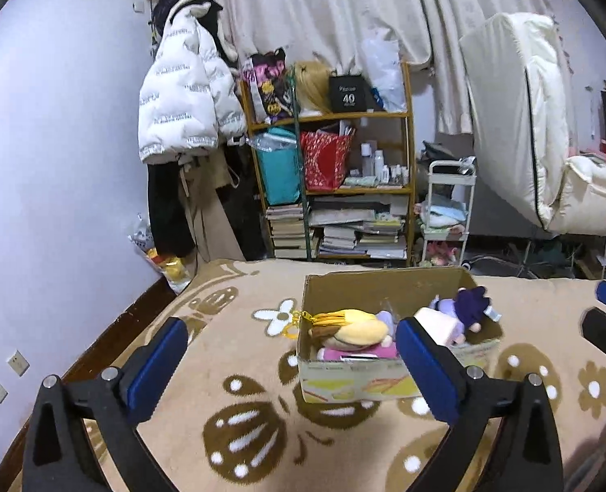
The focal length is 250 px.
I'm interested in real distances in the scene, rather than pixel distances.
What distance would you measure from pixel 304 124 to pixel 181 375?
100.4 centimetres

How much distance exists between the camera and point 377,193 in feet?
3.587

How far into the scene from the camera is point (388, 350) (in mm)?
287

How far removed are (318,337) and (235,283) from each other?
0.328 m

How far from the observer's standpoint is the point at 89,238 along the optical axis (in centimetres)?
81.3

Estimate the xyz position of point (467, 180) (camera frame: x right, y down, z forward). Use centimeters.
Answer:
(60.6, -23.7, 75.4)

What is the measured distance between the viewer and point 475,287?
271 mm

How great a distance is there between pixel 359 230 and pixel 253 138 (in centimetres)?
63.4

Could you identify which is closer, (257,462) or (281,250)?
(257,462)

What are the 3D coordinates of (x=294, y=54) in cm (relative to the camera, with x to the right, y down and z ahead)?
(-2.8, -92.3, 95.2)

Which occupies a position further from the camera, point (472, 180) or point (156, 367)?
point (472, 180)

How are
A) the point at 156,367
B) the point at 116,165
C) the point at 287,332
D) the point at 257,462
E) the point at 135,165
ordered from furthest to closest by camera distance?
the point at 135,165 > the point at 116,165 > the point at 287,332 > the point at 257,462 > the point at 156,367

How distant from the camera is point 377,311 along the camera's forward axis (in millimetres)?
375

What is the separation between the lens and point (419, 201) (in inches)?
40.88

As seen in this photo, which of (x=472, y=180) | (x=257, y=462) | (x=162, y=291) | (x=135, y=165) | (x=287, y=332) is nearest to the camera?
(x=257, y=462)

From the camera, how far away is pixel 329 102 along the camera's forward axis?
946 millimetres

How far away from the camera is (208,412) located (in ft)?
0.891

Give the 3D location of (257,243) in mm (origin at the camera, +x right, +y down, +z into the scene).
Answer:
(-234, -15, 1291)

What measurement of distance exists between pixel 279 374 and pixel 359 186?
0.904 m

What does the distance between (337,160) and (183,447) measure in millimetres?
1046

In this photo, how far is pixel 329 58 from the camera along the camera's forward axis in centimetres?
93.7

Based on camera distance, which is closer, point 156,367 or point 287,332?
point 156,367

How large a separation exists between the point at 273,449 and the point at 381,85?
44.62 inches
